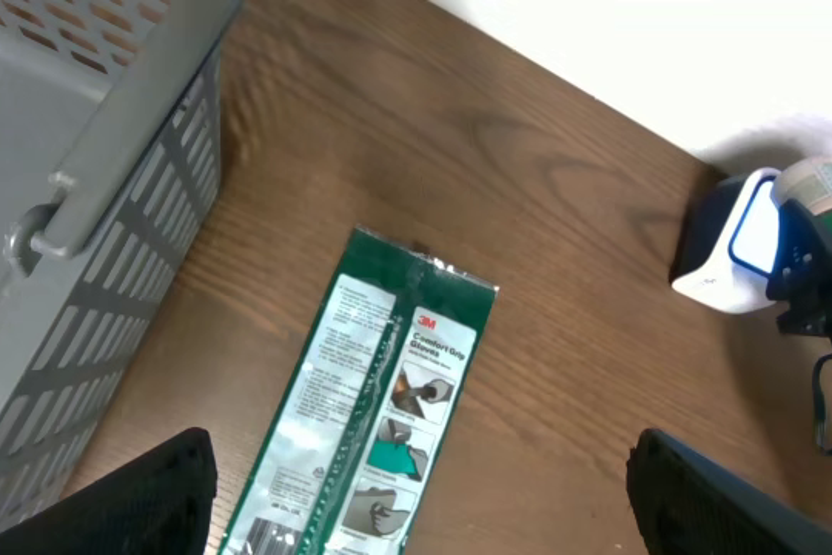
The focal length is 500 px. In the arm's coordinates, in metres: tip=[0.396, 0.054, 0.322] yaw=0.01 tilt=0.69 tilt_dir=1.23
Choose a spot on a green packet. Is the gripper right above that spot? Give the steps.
Green packet: at (350, 449)
Going straight down, the gripper lands at: (308, 392)
Offset right in the image ≈ 0.035 m
Offset up in the image ≈ -0.044 m
Image right, in the arm's axes = (cos(yaw), sin(yaw)) = (cos(0.01), sin(0.01)) = (1.000, 0.010)
Image up, in the arm's axes = (-sin(yaw), cos(yaw)) = (-0.010, 1.000)
Move = offset right × image right + offset up × image up = 0.035 × (1.000, 0.010) + (-0.044) × (-0.010, 1.000) = (0.035, -0.044) m
New position = tip + move = (0.396, 0.054) + (0.035, -0.044) = (0.431, 0.010) m
Length of the move = √(0.035² + (-0.044)²) = 0.056 m
Lined up (within 0.02 m)? 0.056 ≥ 0.02, so no
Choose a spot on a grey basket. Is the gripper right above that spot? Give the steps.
Grey basket: at (80, 76)
Going straight down, the gripper lands at: (308, 392)
Offset right in the image ≈ -0.180 m
Offset up in the image ≈ 0.230 m
Image right, in the arm's axes = (cos(yaw), sin(yaw)) = (cos(0.01), sin(0.01)) = (1.000, 0.010)
Image up, in the arm's axes = (-sin(yaw), cos(yaw)) = (-0.010, 1.000)
Move = offset right × image right + offset up × image up = -0.180 × (1.000, 0.010) + 0.230 × (-0.010, 1.000) = (-0.182, 0.228) m
New position = tip + move = (0.396, 0.054) + (-0.182, 0.228) = (0.214, 0.282) m
Length of the move = √((-0.182)² + 0.228²) = 0.292 m
Lined up (within 0.02 m)? 0.292 ≥ 0.02, so no
